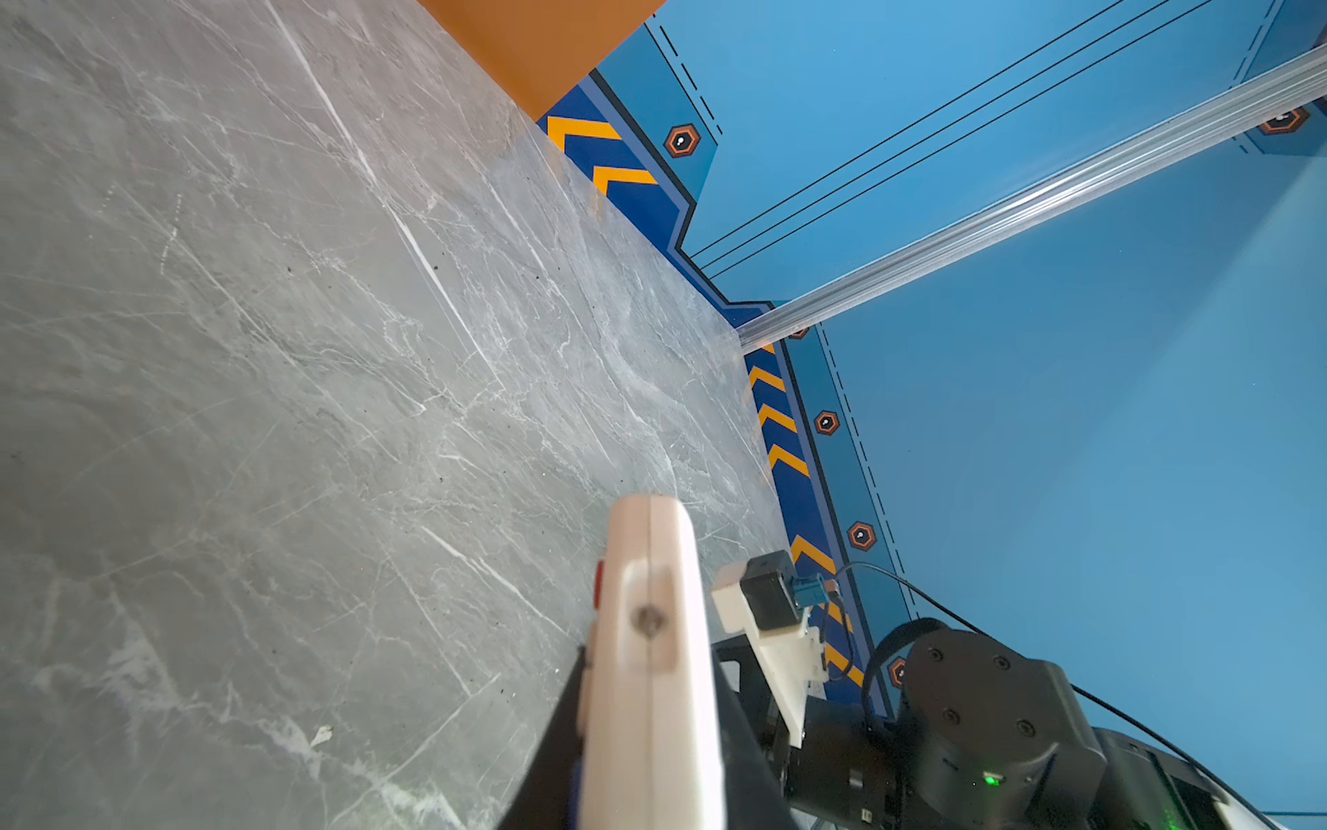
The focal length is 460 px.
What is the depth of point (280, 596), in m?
0.194
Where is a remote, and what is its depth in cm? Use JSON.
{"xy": [647, 683], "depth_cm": 5.7}
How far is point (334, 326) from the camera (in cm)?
25.0
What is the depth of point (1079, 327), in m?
0.696
